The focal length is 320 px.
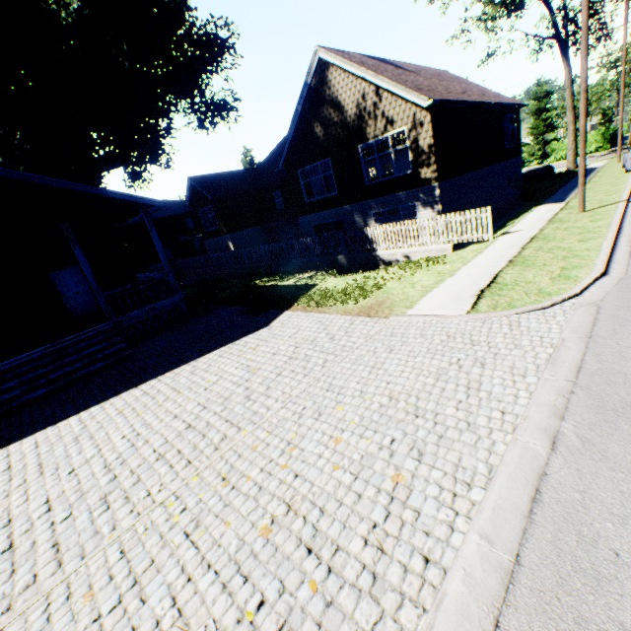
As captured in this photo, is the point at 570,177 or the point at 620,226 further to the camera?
the point at 570,177

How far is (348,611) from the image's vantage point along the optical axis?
246cm

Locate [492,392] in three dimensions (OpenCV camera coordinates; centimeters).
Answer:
(245, 107, 436)

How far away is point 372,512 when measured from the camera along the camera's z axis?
316 centimetres

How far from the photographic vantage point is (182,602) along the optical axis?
2.83 meters

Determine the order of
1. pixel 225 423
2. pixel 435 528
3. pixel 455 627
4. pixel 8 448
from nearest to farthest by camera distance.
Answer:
pixel 455 627 → pixel 435 528 → pixel 225 423 → pixel 8 448

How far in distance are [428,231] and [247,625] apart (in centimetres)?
1408

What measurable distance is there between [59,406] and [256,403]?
230 inches

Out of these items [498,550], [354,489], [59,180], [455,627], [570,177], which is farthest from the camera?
[570,177]

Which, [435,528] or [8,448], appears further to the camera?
[8,448]

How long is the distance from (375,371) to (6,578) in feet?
17.8

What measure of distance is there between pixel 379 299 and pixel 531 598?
751 centimetres

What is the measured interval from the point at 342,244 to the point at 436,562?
16.0 m

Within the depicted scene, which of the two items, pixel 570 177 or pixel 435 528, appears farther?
pixel 570 177

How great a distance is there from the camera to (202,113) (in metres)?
31.4

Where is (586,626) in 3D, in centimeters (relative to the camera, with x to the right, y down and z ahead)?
(180, 207, 210)

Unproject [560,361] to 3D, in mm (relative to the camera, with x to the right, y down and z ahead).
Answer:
(3583, 670, 4613)

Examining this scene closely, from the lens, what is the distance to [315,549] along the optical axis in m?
2.95

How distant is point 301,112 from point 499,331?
18.3 metres

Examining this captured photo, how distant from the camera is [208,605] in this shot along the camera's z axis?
2746 millimetres

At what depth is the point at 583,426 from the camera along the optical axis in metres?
3.51

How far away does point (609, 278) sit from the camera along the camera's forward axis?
677 cm

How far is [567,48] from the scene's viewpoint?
87.3ft
